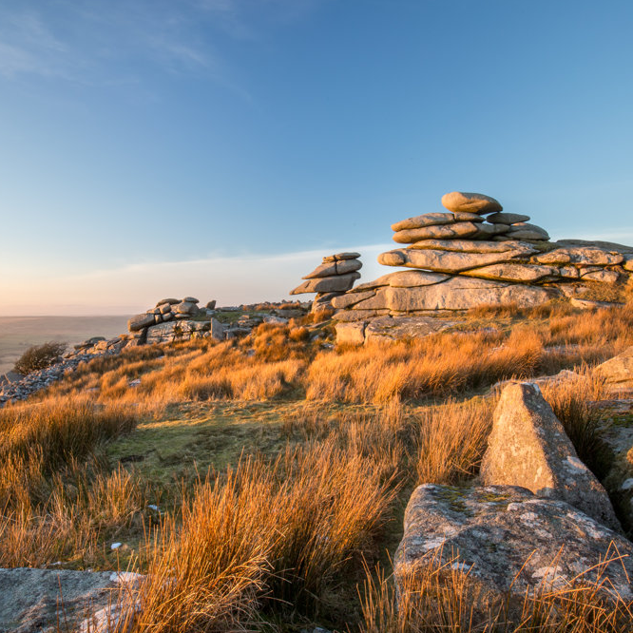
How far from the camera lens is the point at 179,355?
16728mm

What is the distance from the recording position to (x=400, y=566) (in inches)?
71.8

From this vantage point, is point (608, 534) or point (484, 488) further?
point (484, 488)

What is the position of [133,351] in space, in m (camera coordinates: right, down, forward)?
(-9.04, 1.74, 20.08)

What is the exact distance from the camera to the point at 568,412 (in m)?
3.53

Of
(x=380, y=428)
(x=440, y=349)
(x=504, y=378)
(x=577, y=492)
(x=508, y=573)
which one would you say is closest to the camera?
(x=508, y=573)

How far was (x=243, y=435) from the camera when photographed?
4801mm

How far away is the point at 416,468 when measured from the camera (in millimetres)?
3625

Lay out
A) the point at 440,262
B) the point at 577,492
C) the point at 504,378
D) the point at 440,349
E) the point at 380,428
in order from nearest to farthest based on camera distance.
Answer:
the point at 577,492
the point at 380,428
the point at 504,378
the point at 440,349
the point at 440,262

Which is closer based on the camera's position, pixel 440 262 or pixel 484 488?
pixel 484 488

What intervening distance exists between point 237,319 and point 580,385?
21630mm

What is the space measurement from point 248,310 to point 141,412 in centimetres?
2370

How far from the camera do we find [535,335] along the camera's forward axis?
9.54 meters

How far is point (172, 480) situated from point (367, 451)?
1.84 meters

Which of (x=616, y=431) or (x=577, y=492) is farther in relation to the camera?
(x=616, y=431)

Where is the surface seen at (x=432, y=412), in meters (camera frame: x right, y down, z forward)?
(1.34, 1.12, 4.93)

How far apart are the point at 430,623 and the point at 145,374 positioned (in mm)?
13006

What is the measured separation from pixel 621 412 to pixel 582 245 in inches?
653

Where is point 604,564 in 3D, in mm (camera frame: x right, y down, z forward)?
(1103, 958, 1662)

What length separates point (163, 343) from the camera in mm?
20699

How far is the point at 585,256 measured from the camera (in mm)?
16381

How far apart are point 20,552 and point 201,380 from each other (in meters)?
6.48

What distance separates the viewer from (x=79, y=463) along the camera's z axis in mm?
4372
